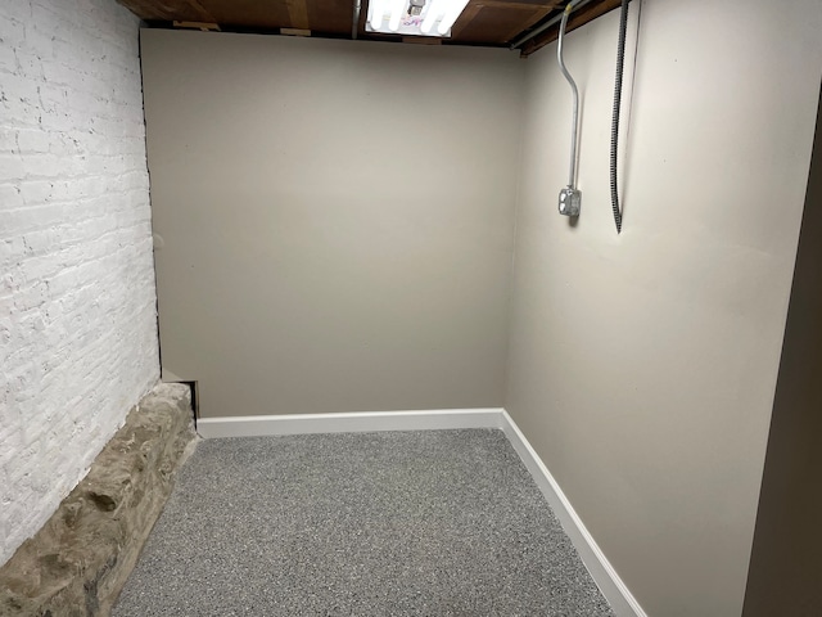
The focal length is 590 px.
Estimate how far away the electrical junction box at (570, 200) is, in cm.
229.9
